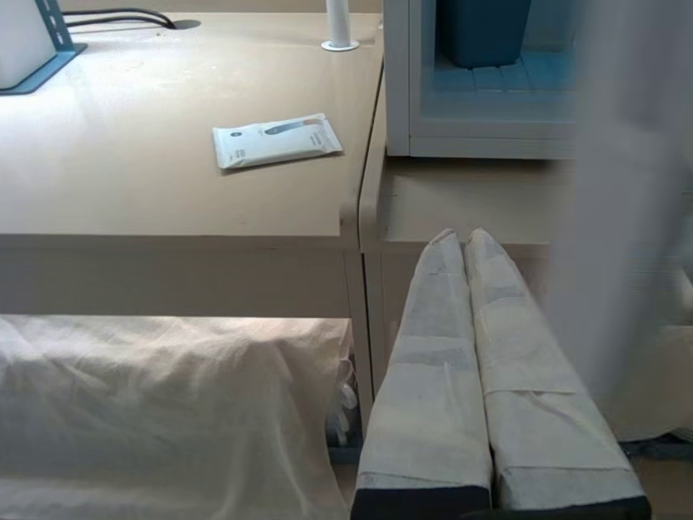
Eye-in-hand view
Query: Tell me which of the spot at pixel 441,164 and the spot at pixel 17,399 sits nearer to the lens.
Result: Pretty sure it's the spot at pixel 441,164.
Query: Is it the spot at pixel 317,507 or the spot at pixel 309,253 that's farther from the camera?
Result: The spot at pixel 317,507, it's more distant.
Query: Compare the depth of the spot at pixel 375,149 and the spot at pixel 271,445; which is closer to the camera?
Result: The spot at pixel 375,149 is closest.
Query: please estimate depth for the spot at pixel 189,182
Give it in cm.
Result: Close to 53.7 cm.
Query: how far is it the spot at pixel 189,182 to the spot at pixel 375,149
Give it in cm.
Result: ~17.7 cm
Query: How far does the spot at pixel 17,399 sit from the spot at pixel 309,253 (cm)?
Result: Best guess: 60.7 cm.
